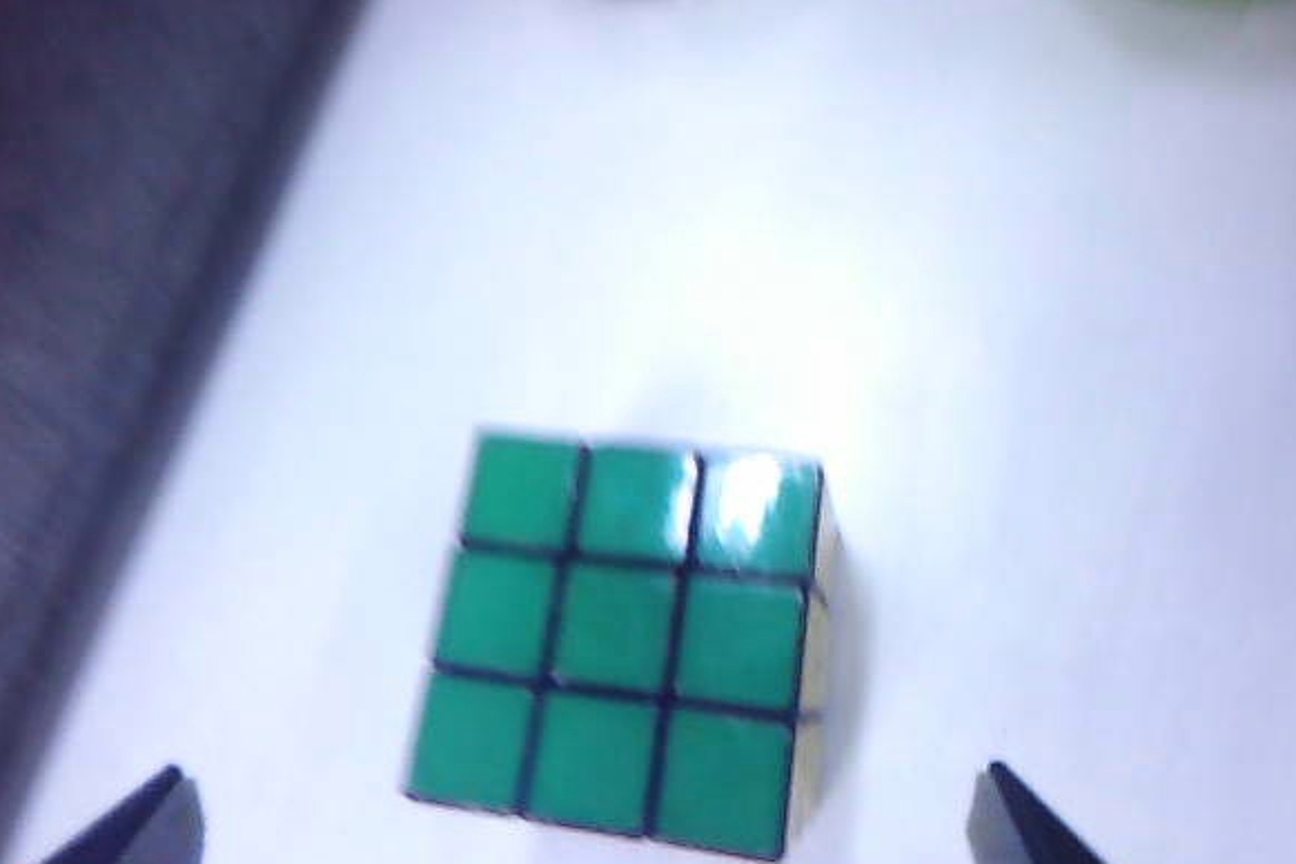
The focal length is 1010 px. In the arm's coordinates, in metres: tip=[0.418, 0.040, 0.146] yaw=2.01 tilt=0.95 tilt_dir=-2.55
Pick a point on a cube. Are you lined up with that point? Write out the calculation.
Cube: pixel (631, 662)
Going straight down, the gripper lands at: (696, 785)
Error right in the image: about -0.010 m
Error up in the image: about 0.017 m
Image right, in the arm's axes = (cos(yaw), sin(yaw)) = (cos(2.01), sin(2.01)) = (-0.425, 0.905)
Image up, in the arm's axes = (-sin(yaw), cos(yaw)) = (-0.905, -0.425)
Move = error right * image right + error up * image up = -0.010 * (-0.425, 0.905) + 0.017 * (-0.905, -0.425) = (-0.011, -0.016) m
Target = tip + move = (0.418, 0.040) + (-0.011, -0.016) = (0.407, 0.024) m
Distance to move = sqrt((-0.011)^2 + (-0.016)^2) = 0.019 m
Lined up (within 0.02 m)? 0.019 < 0.02, so yes
